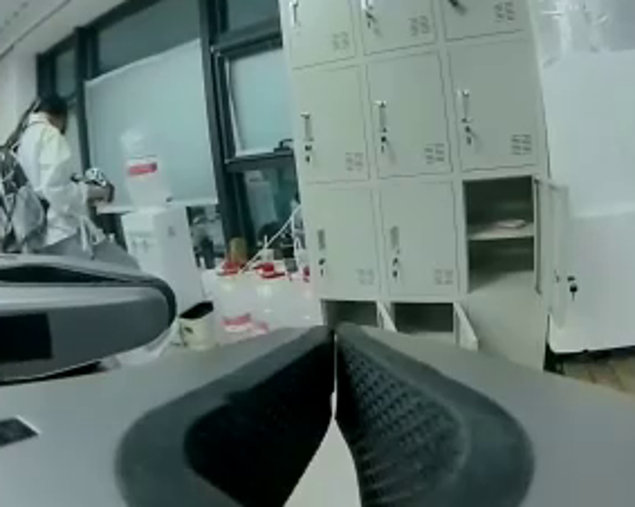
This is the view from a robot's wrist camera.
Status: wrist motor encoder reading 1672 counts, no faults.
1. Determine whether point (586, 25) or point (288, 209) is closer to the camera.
It looks like point (586, 25) is nearer.
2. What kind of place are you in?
I'm indoors, in a room with metal lockers and dark-framed windows.
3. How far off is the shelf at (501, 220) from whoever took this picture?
The shelf at (501, 220) sits about 4.3 feet away.
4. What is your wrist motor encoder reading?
My wrist motor encoder reads 1672 counts.
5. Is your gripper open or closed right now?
My gripper is closed, with the tips of its two fingers together.
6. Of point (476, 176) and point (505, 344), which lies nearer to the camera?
The closer one is point (476, 176).
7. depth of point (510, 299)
Estimated at 4.0 feet.
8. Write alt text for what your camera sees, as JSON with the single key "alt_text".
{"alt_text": "View past two dark gripper fingers toward a pale locker cabinet, with a person in a white top by the windows on the left."}
